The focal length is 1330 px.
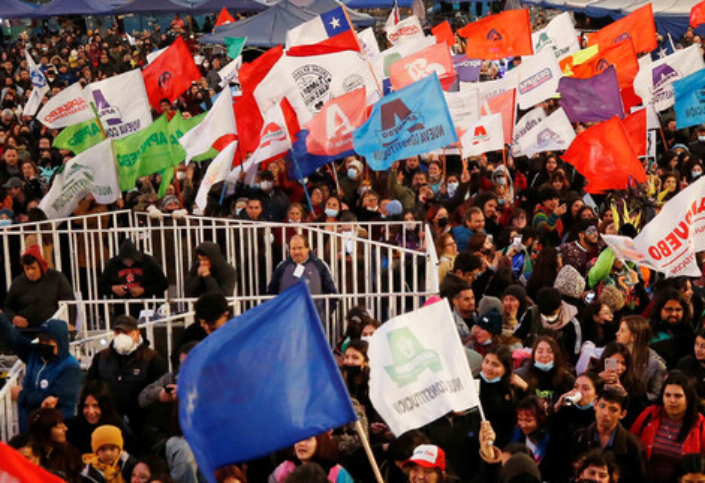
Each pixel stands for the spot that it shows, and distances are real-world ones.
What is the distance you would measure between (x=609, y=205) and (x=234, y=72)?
8.65 meters

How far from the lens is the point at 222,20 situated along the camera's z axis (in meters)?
34.4

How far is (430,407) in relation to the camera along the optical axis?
7178 mm

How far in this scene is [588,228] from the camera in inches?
483

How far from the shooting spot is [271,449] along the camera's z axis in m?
6.31

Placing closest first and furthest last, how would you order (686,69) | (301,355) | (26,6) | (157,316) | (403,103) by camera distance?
(301,355) < (157,316) < (403,103) < (686,69) < (26,6)

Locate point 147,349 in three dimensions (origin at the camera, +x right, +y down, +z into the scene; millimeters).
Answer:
(-1411, 741, 9145)

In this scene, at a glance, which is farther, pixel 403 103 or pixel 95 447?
pixel 403 103

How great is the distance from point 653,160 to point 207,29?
2887 cm

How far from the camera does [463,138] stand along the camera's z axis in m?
14.8

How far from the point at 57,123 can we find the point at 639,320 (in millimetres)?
9130

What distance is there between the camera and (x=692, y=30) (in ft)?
107

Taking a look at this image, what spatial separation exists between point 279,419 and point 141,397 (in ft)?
8.69

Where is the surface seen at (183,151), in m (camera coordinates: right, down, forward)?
(-1.83, -0.97, 14.54)

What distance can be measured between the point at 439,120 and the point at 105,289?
380cm

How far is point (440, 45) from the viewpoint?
712 inches

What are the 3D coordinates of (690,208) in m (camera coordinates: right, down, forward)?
(2.55, -0.25, 10.09)

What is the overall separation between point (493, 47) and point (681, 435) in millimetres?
15325

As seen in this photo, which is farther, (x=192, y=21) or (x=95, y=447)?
(x=192, y=21)

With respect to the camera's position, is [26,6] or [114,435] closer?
[114,435]

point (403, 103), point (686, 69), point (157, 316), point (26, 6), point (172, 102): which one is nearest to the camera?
point (157, 316)

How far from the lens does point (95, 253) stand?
13455 millimetres

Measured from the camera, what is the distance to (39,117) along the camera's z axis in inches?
653
